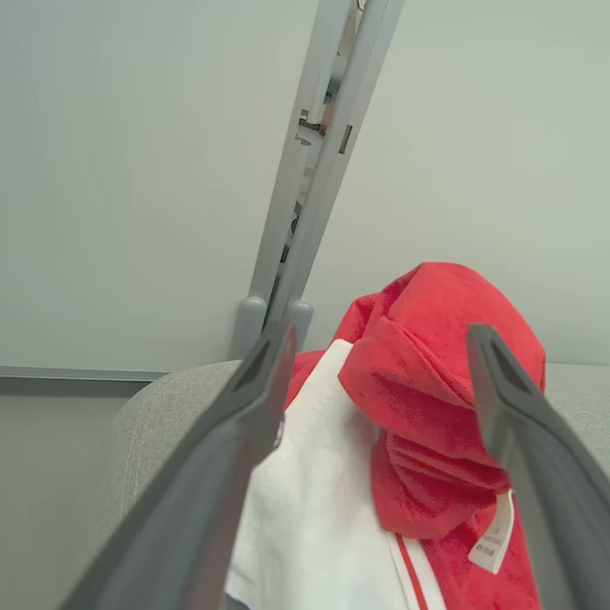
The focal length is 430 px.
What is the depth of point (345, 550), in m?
0.183
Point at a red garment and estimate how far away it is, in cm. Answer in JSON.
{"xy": [441, 478], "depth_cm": 18.7}
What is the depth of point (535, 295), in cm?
80.6
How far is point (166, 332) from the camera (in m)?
0.622
